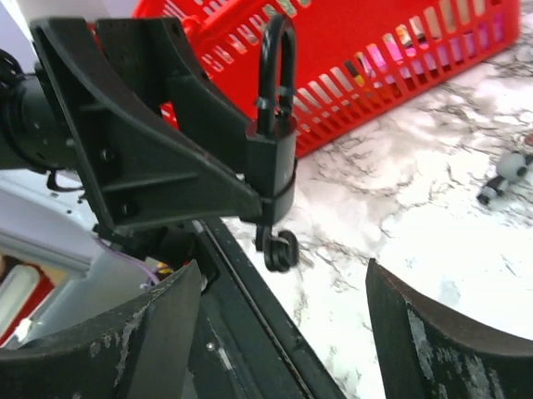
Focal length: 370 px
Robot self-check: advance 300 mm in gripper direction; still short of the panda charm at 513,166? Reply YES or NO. NO.
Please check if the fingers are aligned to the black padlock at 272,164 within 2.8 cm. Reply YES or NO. YES.
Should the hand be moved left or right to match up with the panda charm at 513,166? right
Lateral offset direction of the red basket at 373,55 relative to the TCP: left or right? right
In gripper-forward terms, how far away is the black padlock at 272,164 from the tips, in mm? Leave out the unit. 55
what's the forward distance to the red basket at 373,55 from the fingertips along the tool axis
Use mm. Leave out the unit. 315
